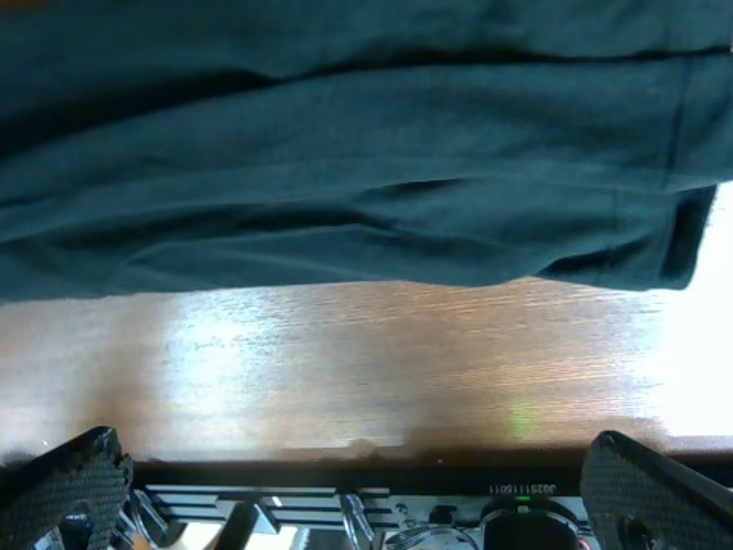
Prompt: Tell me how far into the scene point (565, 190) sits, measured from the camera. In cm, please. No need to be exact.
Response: 24 cm

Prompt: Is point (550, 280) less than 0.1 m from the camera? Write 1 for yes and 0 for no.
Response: 0

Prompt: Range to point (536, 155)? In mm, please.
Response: 220 mm

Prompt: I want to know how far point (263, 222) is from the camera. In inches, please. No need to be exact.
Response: 11 in

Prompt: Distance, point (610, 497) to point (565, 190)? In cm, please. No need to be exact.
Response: 18 cm

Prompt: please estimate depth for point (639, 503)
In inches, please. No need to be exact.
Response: 3 in

